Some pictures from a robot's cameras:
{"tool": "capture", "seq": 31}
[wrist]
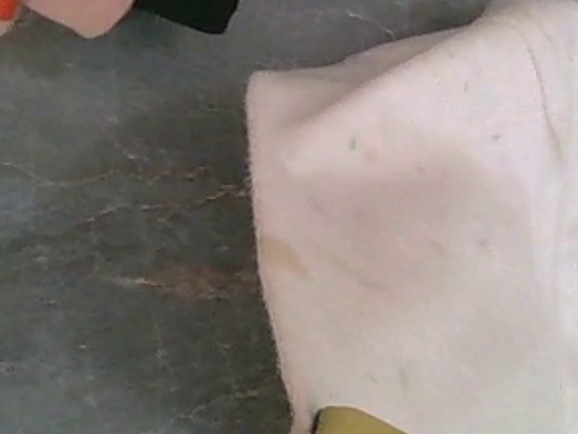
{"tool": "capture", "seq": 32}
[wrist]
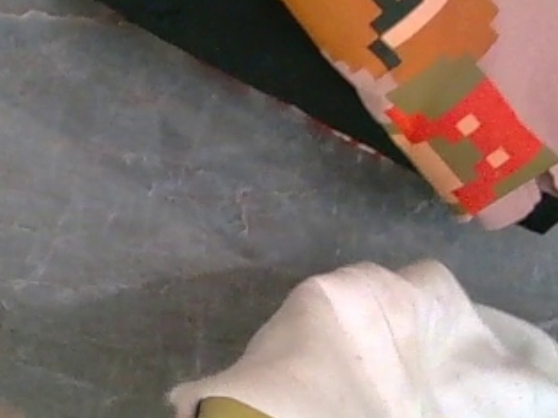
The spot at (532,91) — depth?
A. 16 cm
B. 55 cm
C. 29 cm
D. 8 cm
C
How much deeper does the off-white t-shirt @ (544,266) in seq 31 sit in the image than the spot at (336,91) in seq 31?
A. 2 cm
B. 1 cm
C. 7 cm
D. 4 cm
D
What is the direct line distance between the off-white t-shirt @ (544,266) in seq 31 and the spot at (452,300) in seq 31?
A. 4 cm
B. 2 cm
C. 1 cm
A
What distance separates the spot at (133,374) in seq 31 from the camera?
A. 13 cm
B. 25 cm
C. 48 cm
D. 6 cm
B
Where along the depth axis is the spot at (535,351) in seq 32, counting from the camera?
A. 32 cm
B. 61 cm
A
